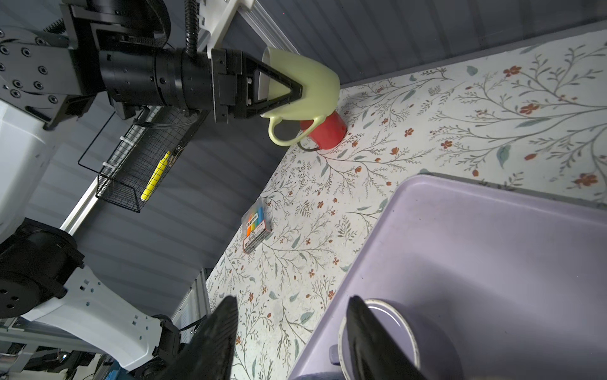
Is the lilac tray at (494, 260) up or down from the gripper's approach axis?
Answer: down
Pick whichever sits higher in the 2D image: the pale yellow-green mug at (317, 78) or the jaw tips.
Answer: the pale yellow-green mug at (317, 78)
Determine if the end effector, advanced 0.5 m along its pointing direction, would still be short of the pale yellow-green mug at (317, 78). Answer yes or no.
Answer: no
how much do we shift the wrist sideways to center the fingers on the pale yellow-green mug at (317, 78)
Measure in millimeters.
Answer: 36 right
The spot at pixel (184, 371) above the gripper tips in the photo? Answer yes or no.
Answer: no
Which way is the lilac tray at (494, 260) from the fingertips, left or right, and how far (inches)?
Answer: 8.3 right
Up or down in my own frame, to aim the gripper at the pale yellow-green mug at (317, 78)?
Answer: up
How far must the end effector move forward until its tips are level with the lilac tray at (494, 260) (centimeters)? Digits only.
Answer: 10.0
